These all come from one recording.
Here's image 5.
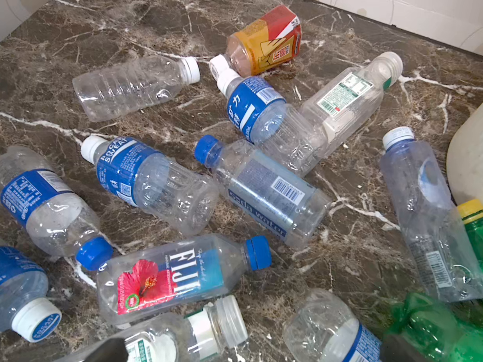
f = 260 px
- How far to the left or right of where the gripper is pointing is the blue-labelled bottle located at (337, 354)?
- 6.9 centimetres to the right
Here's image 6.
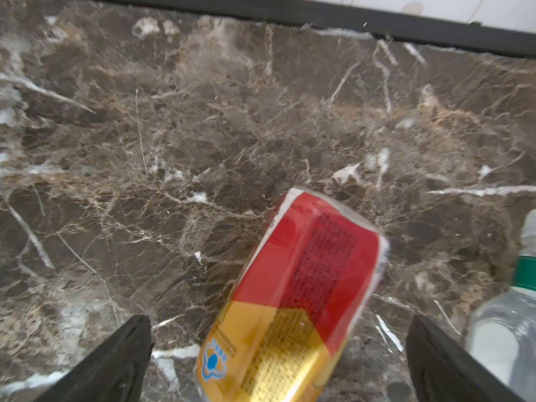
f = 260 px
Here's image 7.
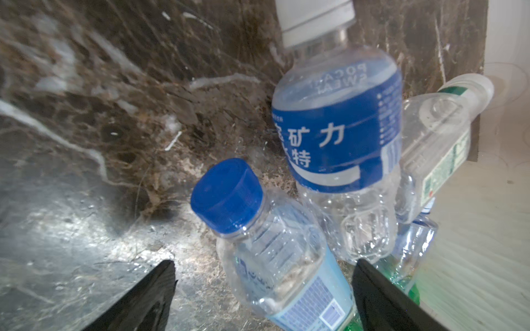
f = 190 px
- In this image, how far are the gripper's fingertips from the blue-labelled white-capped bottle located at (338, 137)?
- 7.2 centimetres
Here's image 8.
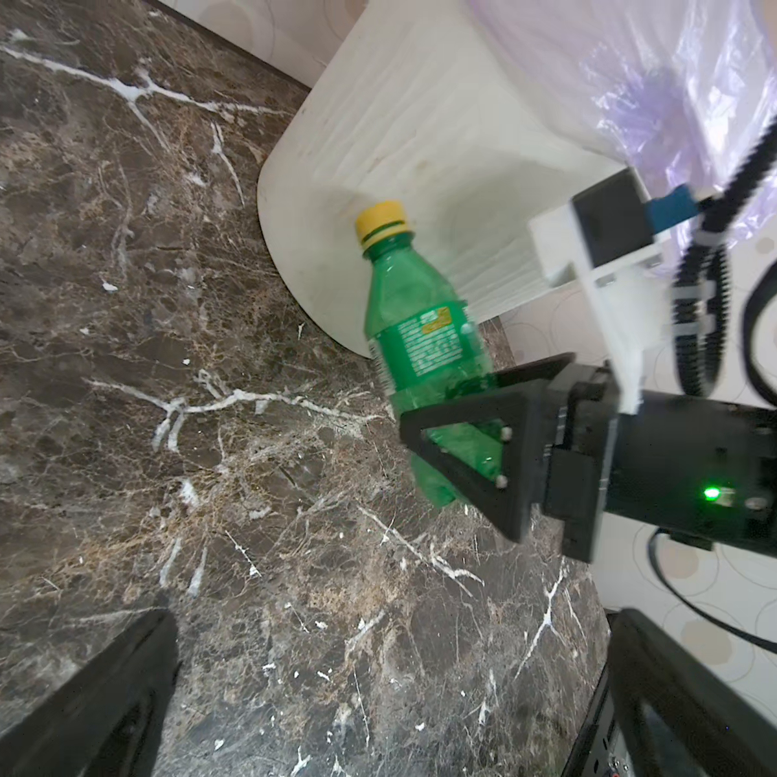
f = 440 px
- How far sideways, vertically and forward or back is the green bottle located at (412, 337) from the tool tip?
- 1.4 centimetres to the right, 0.7 centimetres up and 15.4 centimetres forward
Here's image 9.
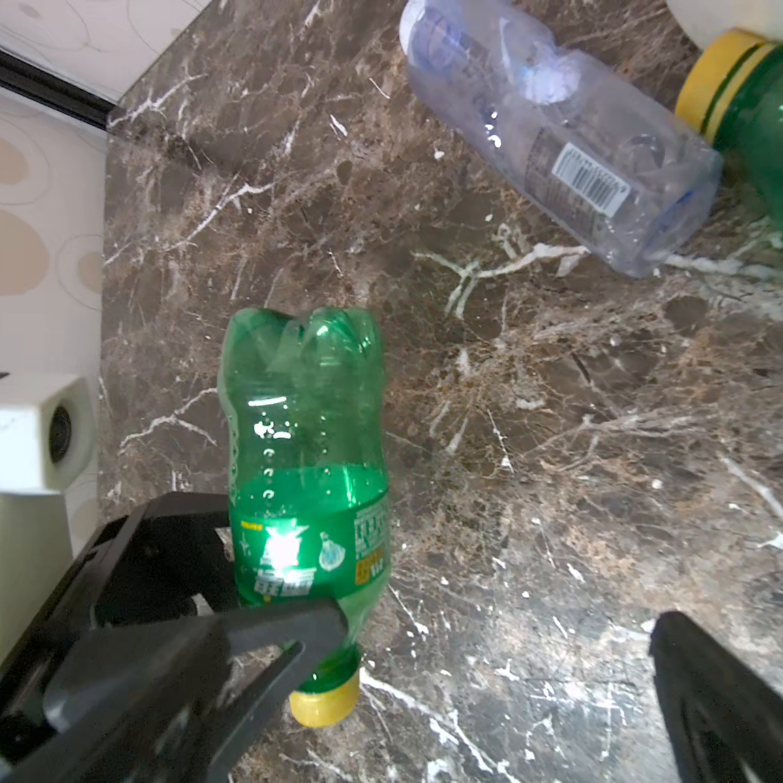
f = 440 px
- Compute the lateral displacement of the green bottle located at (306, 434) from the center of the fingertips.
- 4.5 centimetres to the left
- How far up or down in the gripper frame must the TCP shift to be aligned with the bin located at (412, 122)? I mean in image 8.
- 10.4 centimetres up
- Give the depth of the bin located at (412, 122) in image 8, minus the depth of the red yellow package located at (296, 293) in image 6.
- 14.4 centimetres
